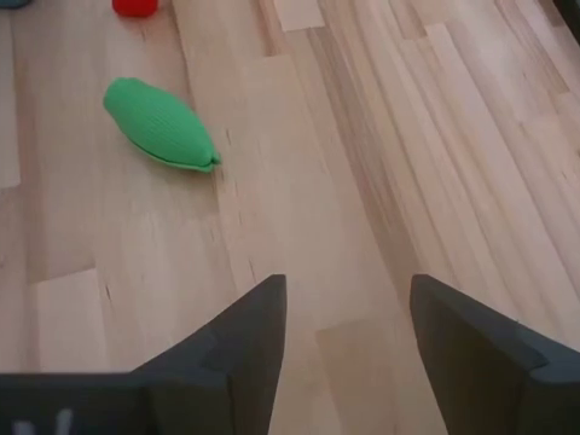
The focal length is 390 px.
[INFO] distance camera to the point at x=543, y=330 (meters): 0.284
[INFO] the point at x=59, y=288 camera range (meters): 0.283
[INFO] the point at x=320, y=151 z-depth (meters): 0.327
